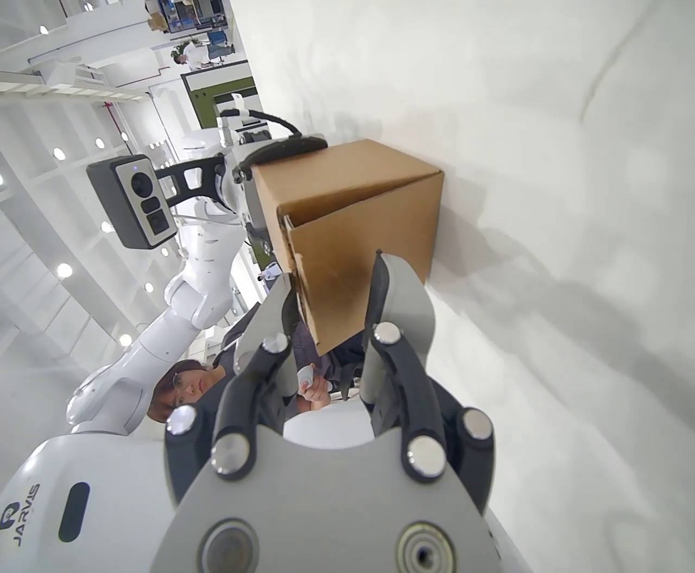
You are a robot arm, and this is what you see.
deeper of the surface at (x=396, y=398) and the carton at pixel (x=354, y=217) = The carton at pixel (x=354, y=217)
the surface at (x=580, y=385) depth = 8.5 cm
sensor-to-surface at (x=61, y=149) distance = 430.6 cm
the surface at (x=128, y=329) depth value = 483.9 cm
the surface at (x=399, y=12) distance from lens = 10.2 cm
